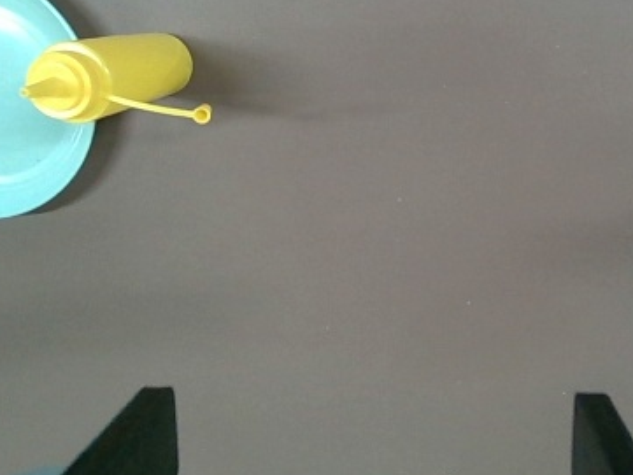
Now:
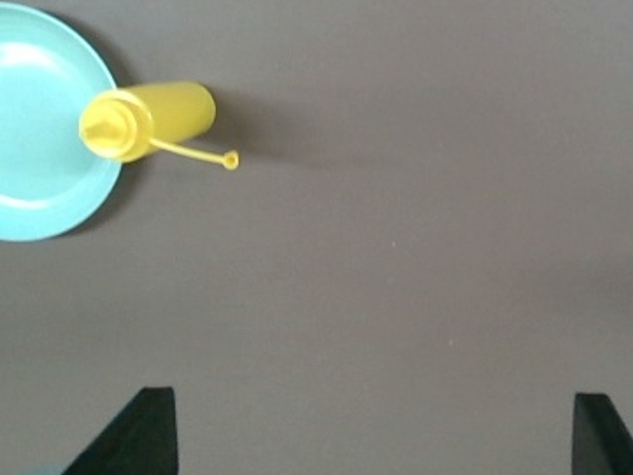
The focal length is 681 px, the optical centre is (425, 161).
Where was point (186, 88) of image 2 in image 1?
[155, 39]
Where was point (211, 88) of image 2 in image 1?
[185, 38]
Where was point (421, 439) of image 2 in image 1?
[442, 407]
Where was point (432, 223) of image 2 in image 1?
[439, 174]
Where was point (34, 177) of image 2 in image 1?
[2, 150]
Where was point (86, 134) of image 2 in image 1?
[32, 92]
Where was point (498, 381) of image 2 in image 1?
[522, 342]
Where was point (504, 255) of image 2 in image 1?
[521, 205]
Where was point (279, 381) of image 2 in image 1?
[285, 353]
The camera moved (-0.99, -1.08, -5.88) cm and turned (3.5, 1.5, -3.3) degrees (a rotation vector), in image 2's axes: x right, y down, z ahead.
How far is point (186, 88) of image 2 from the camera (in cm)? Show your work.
In image 1: (155, 39)
Lens distortion: small
Without the rotation = (155, 39) rotated by (-3.5, -1.5, 3.3) degrees = (143, 65)
Parallax in x = 143 - 186 = -43 px
Pixels from centre = 143 - 425 = -282 px
Depth = (focal length * move right - pixels from centre * move ahead) / parallax = (681 * (-0.99) - (-282) * (-5.88)) / (-43) = (-674.19 - 1658.16) / (-43) = -2332.35 / (-43) = 54.2 cm
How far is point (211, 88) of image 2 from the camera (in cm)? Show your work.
In image 1: (185, 38)
Lens distortion: small
Without the rotation = (185, 38) rotated by (-3.5, -1.5, 3.3) degrees = (174, 66)
Parallax in x = 174 - 211 = -37 px
Pixels from centre = 174 - 425 = -251 px
Depth = (focal length * move right - pixels from centre * move ahead) / parallax = (681 * (-0.99) - (-251) * (-5.88)) / (-37) = (-674.19 - 1475.88) / (-37) = -2150.07 / (-37) = 58.1 cm
